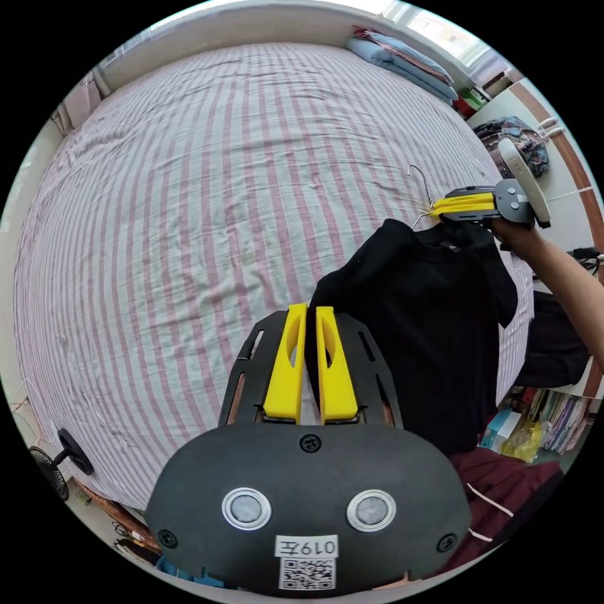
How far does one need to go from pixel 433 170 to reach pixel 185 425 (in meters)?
0.862

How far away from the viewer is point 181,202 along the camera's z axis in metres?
0.246

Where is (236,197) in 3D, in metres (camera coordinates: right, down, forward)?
(-0.120, -0.195, 0.268)

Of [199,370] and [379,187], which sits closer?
[199,370]

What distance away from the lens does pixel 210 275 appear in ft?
0.856

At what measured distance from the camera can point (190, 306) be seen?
0.255 m

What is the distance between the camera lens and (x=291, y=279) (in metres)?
0.284

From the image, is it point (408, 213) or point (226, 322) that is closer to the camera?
point (226, 322)

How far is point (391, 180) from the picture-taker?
1.011ft

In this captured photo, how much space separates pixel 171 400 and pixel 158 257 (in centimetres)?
25.6

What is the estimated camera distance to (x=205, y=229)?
259 mm

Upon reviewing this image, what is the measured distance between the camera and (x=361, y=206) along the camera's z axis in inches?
11.70

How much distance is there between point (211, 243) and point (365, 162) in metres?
0.359

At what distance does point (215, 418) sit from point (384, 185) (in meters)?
0.566

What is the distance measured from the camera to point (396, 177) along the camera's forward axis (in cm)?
31.0

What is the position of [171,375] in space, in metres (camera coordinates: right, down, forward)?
(-0.231, 0.118, 0.243)

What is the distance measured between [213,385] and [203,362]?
43mm

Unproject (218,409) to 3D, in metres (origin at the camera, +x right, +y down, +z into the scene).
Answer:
(-0.151, 0.177, 0.258)

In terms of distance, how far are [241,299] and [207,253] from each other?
97mm

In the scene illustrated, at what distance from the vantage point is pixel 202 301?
0.849 feet
